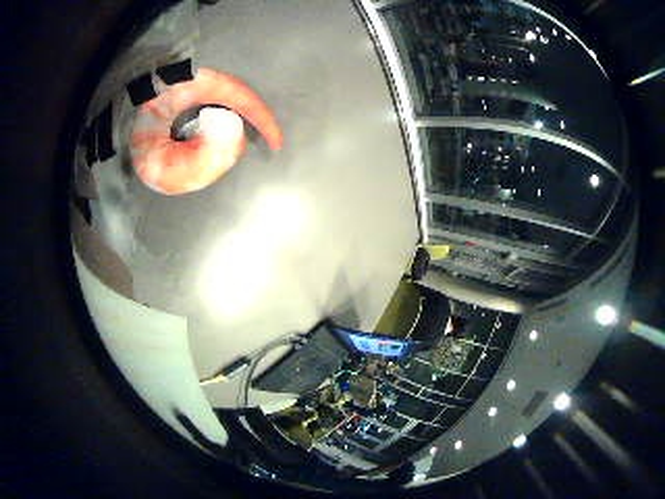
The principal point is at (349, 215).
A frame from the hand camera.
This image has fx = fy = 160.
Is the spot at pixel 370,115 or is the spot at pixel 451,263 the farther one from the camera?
spot at pixel 451,263
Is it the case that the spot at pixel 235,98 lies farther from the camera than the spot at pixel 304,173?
no
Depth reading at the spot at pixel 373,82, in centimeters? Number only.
29.7
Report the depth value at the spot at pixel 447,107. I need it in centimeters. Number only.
204.7
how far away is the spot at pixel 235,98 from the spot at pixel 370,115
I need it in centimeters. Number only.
28.5
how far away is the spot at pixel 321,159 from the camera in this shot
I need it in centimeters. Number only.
24.4
